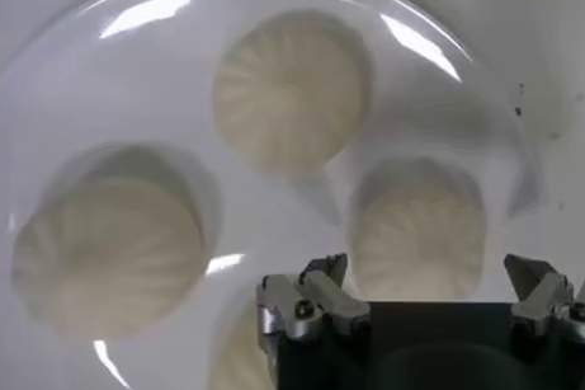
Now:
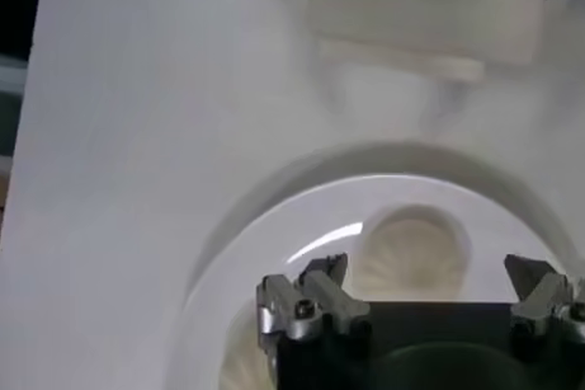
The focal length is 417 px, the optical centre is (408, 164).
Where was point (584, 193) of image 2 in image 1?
[504, 6]
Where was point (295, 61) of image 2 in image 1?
out of view
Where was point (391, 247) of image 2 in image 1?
[261, 82]
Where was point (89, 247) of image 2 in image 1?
out of view
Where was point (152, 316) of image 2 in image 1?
out of view
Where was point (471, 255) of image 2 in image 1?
[370, 88]
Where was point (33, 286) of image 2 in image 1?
out of view
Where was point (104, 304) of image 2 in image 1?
out of view
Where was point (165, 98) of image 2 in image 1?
out of view
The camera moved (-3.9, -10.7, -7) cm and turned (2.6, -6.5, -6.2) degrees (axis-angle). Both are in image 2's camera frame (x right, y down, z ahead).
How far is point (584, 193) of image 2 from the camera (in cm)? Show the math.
Same point in image 1: (504, 6)
Lens distortion: small
Without the rotation = (504, 6) rotated by (-2.6, 6.5, 6.2) degrees = (569, 36)
Shift in y = 36 - 193 = -157 px
Pixels from centre = 36 - 164 = -128 px
Depth = (focal length × move down - pixels from centre × move ahead) / shift = (417 × (-10.7) - (-128) × (-7)) / (-157) = (-4461.9 - 896) / (-157) = -5357.9 / (-157) = 34.1 cm
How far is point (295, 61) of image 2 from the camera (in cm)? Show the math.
Same point in image 1: out of view, so can't triangulate
Depth ≈ 32.3 cm
